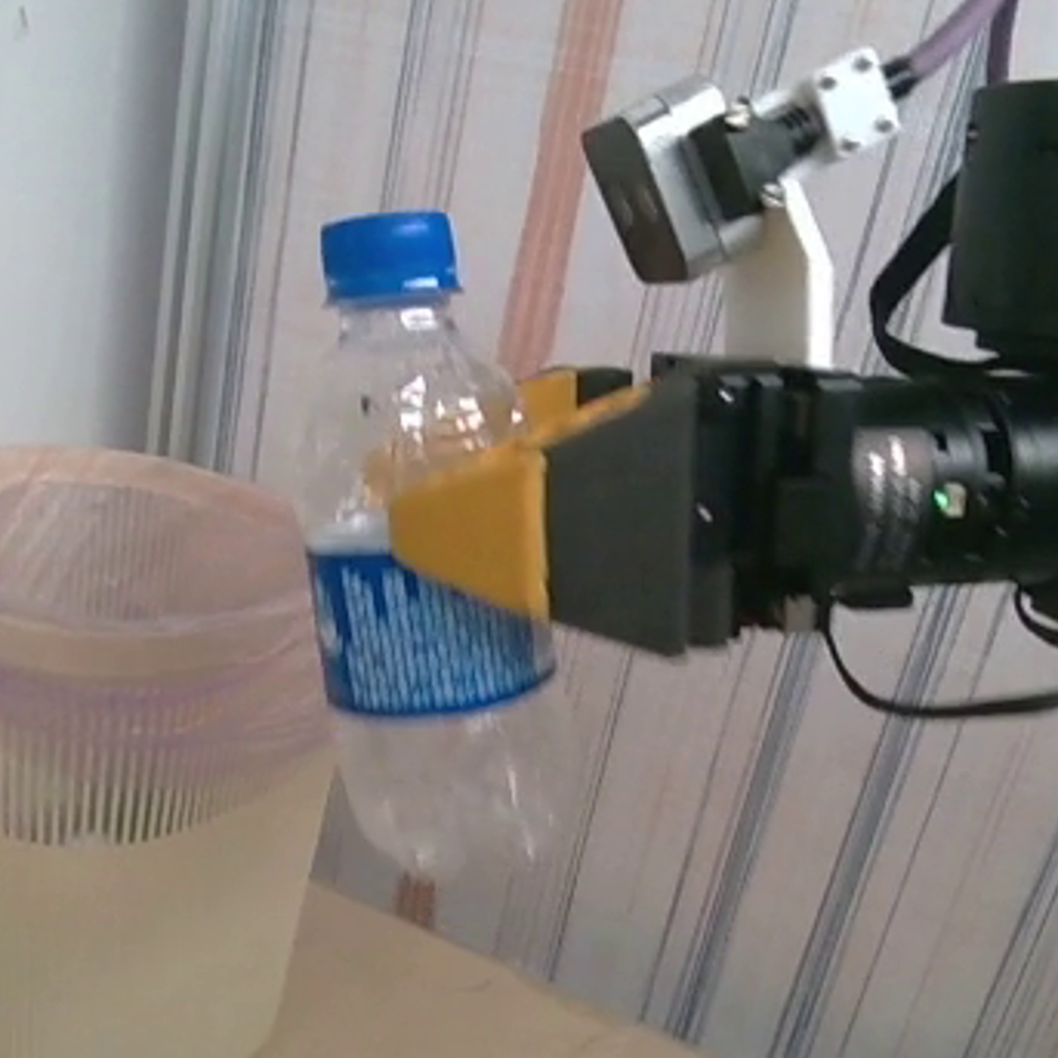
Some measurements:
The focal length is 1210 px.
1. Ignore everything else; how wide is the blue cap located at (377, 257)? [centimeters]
1.8 centimeters
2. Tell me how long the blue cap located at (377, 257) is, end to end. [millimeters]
30 millimeters
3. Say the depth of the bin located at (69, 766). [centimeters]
51.1 centimeters
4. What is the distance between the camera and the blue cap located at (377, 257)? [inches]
10.7 inches
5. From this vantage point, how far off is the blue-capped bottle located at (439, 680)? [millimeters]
283 millimeters
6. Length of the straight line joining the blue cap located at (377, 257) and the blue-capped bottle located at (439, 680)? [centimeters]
9.7 centimeters
